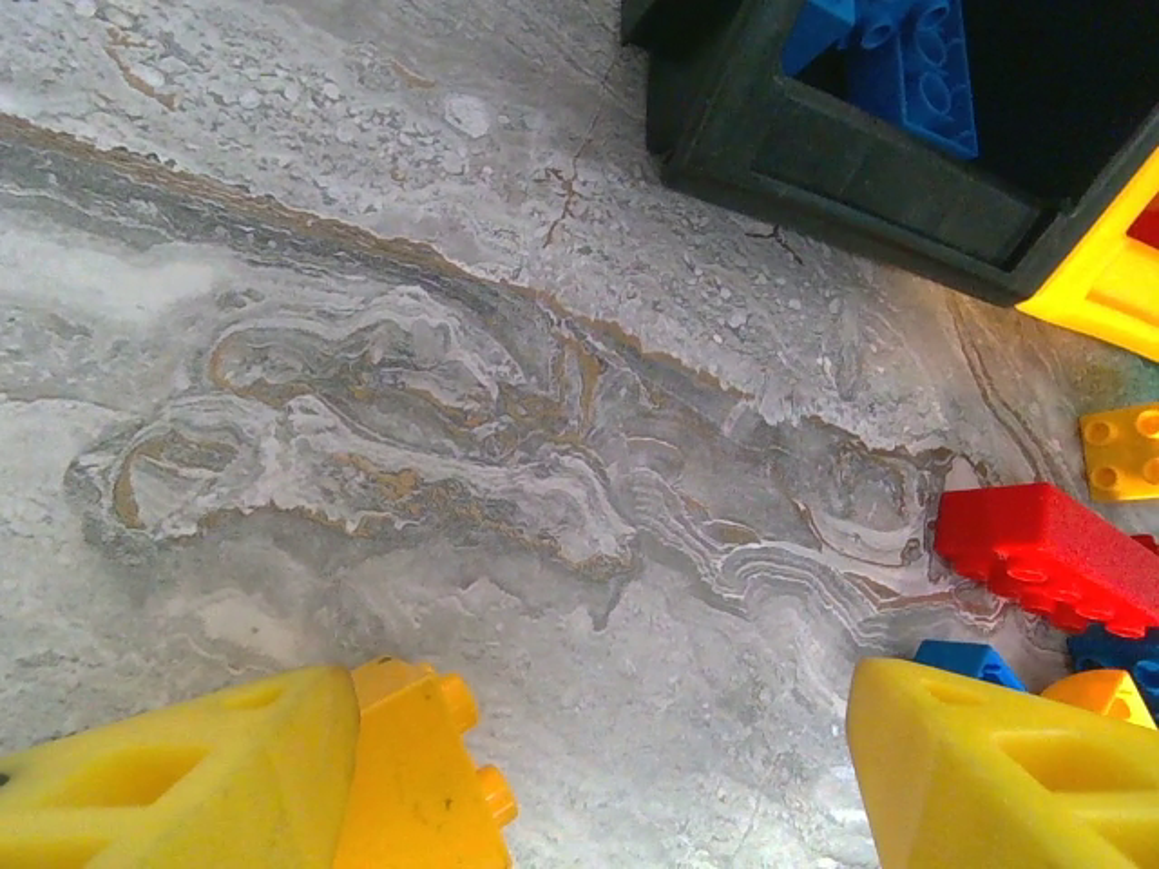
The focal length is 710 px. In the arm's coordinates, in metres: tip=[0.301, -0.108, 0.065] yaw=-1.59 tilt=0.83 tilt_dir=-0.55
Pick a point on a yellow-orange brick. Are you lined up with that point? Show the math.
Yellow-orange brick: at (417, 779)
Where the gripper would land, going straight down: (468, 673)
Error right in the image ~ -0.019 m
Error up in the image ~ -0.011 m
Image right, in the arm's axes = (cos(yaw), sin(yaw)) = (cos(-1.59), sin(-1.59)) = (-0.019, -1.000)
Image up, in the arm's axes = (-sin(yaw), cos(yaw)) = (1.000, -0.019)
Move = error right * image right + error up * image up = -0.019 * (-0.019, -1.000) + (-0.011) * (1.000, -0.019) = (-0.011, 0.019) m
New position = tip + move = (0.301, -0.108) + (-0.011, 0.019) = (0.290, -0.089) m
Length of the move = sqrt((-0.011)**2 + 0.019**2) = 0.022 m
Lined up (within 0.02 m)? 0.022 >= 0.02, so no
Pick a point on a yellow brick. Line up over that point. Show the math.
Yellow brick: at (1127, 449)
Where the gripper would land, going straight down: (468, 673)
Error right in the image ~ 0.228 m
Error up in the image ~ 0.064 m
Image right, in the arm's axes = (cos(yaw), sin(yaw)) = (cos(-1.59), sin(-1.59)) = (-0.019, -1.000)
Image up, in the arm's axes = (-sin(yaw), cos(yaw)) = (1.000, -0.019)
Move = error right * image right + error up * image up = 0.228 * (-0.019, -1.000) + 0.064 * (1.000, -0.019) = (0.060, -0.229) m
New position = tip + move = (0.301, -0.108) + (0.060, -0.229) = (0.361, -0.337) m
Length of the move = sqrt(0.060**2 + (-0.229)**2) = 0.237 m
Lined up before moving (within 0.02 m)? 0.237 >= 0.02, so no
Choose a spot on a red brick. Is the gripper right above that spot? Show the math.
Red brick: at (1049, 553)
Where the gripper would land, going straight down: (468, 673)
Error right in the image ~ 0.145 m
Error up in the image ~ 0.026 m
Image right, in the arm's axes = (cos(yaw), sin(yaw)) = (cos(-1.59), sin(-1.59)) = (-0.019, -1.000)
Image up, in the arm's axes = (-sin(yaw), cos(yaw)) = (1.000, -0.019)
Move = error right * image right + error up * image up = 0.145 * (-0.019, -1.000) + 0.026 * (1.000, -0.019) = (0.023, -0.145) m
New position = tip + move = (0.301, -0.108) + (0.023, -0.145) = (0.324, -0.253) m
Length of the move = sqrt(0.023**2 + (-0.145)**2) = 0.147 m
Lined up (within 0.02 m)? 0.147 >= 0.02, so no
